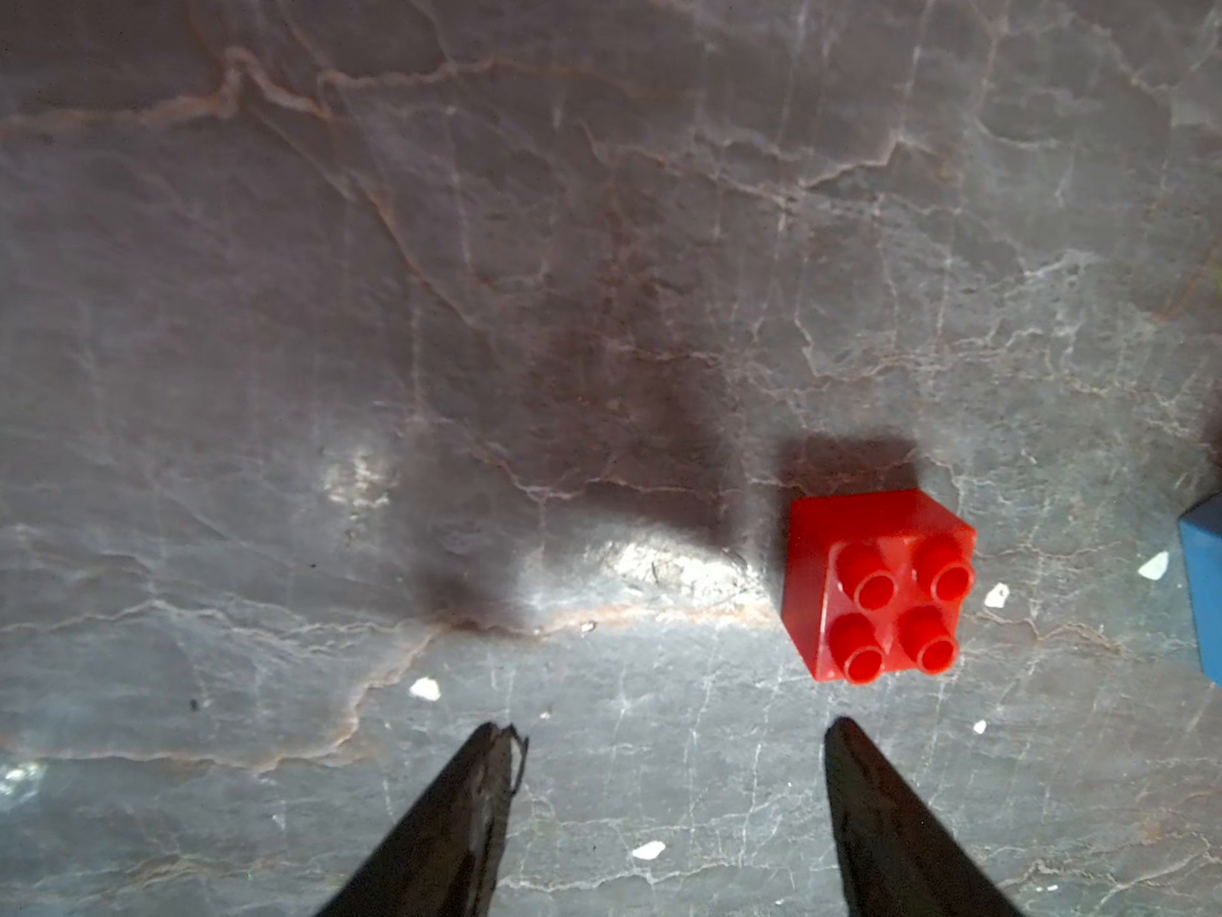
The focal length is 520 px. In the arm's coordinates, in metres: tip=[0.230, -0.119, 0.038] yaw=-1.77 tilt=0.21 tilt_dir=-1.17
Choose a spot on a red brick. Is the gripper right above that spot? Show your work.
Red brick: pixel (874, 587)
Going straight down, the gripper lands at: (645, 643)
Gap right in the picture ≈ 0.042 m
Gap up in the picture ≈ 0.023 m
Picture right, in the arm's axes = (cos(yaw), sin(yaw)) = (cos(-1.77), sin(-1.77)) = (-0.198, -0.980)
Picture up, in the arm's axes = (-sin(yaw), cos(yaw)) = (0.980, -0.198)
Move = gap right × picture right + gap up × picture up = 0.042 × (-0.198, -0.980) + 0.023 × (0.980, -0.198) = (0.014, -0.046) m
Goal = tip + move = (0.230, -0.119) + (0.014, -0.046) = (0.244, -0.165) m
Length of the move = √(0.014² + (-0.046)²) = 0.048 m
Lined up (within 0.02 m)? 0.048 ≥ 0.02, so no
